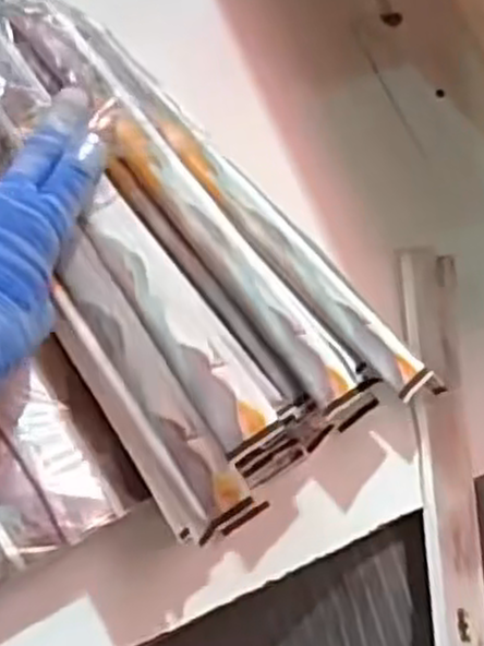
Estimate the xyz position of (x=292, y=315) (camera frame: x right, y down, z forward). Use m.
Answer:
(0.025, -0.004, 0.425)

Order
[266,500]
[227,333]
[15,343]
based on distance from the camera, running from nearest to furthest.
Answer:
[15,343] < [227,333] < [266,500]

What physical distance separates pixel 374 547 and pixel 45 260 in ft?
0.796

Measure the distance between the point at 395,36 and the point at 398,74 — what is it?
3.0cm

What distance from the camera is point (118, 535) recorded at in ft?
1.460

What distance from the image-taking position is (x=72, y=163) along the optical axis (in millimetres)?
400

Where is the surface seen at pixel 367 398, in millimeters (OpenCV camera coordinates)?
(71, 42, 476)

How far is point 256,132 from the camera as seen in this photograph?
0.523 meters

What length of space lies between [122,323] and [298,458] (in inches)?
4.84

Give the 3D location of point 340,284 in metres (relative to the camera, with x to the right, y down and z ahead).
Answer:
(0.052, -0.021, 0.447)

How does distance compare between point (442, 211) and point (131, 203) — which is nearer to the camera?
point (131, 203)

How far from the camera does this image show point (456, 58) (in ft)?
1.782

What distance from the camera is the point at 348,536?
45.8 cm

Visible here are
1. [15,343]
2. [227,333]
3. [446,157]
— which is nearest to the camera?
[15,343]

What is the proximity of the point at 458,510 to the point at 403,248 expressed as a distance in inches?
5.97

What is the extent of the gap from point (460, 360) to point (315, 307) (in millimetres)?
100

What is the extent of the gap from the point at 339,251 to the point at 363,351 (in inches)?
3.51

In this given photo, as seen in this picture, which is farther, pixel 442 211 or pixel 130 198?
pixel 442 211

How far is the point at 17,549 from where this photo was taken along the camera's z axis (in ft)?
1.348

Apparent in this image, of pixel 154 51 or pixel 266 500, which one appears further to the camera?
pixel 154 51

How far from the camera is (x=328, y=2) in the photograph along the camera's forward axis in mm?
551

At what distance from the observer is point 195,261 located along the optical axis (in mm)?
425

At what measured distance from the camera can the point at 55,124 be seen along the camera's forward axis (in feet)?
1.355
